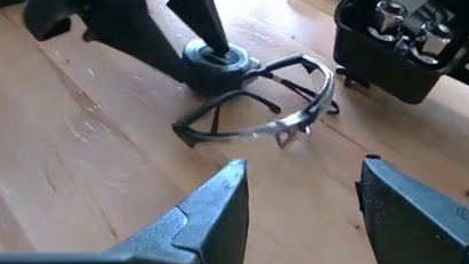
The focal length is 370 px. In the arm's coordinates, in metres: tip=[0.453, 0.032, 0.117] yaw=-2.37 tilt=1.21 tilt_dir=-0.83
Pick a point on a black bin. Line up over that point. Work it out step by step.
Black bin: pixel (403, 41)
Where the gripper would land: below the picture
Error right in the picture ~ 0.089 m
Error up in the picture ~ 0.169 m
Picture right, in the arm's axes = (cos(yaw), sin(yaw)) = (cos(-2.37), sin(-2.37)) = (-0.717, -0.697)
Picture up, in the arm's axes = (-sin(yaw), cos(yaw)) = (0.697, -0.717)
Move = error right * picture right + error up * picture up = 0.089 * (-0.717, -0.697) + 0.169 * (0.697, -0.717) = (0.054, -0.183) m
New position = tip + move = (0.453, 0.032) + (0.054, -0.183) = (0.507, -0.151) m
Length of the move = sqrt(0.054**2 + (-0.183)**2) = 0.191 m
Lined up before the move (within 0.02 m)? 0.191 >= 0.02, so no
